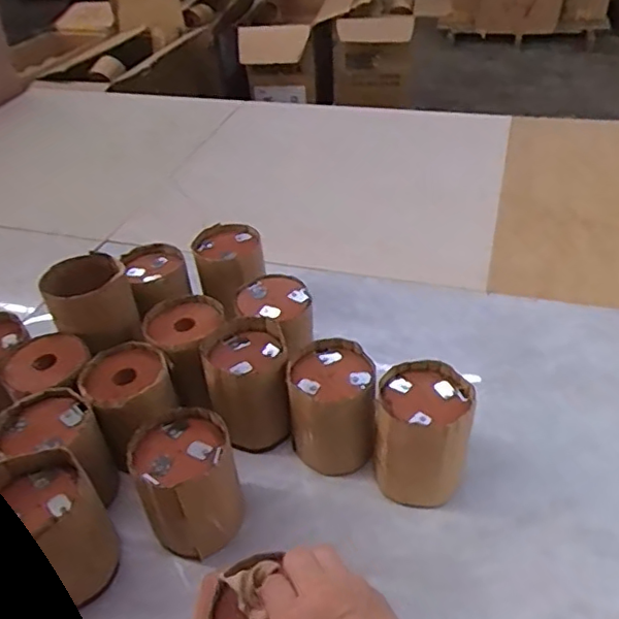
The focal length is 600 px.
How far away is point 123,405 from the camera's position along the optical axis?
55.5 cm

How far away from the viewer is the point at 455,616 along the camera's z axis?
1.630 ft

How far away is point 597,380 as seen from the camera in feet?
2.251

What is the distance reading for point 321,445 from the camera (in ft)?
1.939

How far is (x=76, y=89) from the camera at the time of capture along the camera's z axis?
61.21 inches

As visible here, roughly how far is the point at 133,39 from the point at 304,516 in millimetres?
1766

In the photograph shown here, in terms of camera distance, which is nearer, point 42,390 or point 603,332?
point 42,390

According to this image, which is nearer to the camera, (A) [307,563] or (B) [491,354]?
(A) [307,563]

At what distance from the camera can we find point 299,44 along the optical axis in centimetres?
214.5

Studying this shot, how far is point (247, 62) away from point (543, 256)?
1.615 meters

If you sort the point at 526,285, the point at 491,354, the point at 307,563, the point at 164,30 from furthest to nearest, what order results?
the point at 164,30
the point at 526,285
the point at 491,354
the point at 307,563

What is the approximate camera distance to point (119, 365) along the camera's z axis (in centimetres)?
60.0

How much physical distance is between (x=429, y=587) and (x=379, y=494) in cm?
9.3

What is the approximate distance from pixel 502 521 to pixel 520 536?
0.019m

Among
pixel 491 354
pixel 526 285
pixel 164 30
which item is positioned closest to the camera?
pixel 491 354

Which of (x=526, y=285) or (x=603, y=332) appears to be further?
(x=526, y=285)

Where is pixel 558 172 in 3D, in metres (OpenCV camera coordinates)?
(0.420, -0.231, 1.016)

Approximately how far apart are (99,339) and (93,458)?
123 mm

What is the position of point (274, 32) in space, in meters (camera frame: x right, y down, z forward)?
(-0.117, -0.936, 2.035)

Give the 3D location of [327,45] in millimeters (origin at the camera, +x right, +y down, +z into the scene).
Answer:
(59, -865, 1976)

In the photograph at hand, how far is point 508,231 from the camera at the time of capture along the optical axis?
0.885 metres

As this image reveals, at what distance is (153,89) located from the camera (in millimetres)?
1607

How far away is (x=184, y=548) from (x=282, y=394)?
16.4 centimetres
